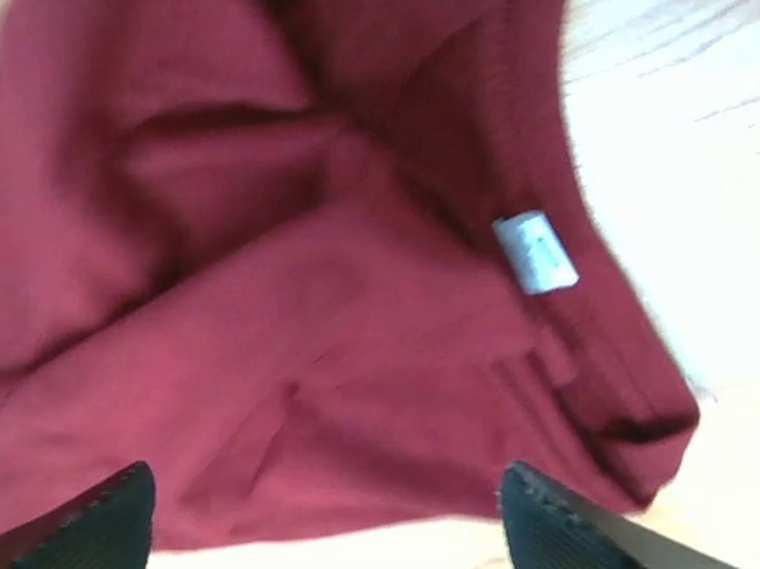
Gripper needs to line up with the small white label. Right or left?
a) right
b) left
a
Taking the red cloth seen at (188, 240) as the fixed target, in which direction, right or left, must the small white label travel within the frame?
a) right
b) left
b
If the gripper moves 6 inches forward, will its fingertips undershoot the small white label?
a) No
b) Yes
a
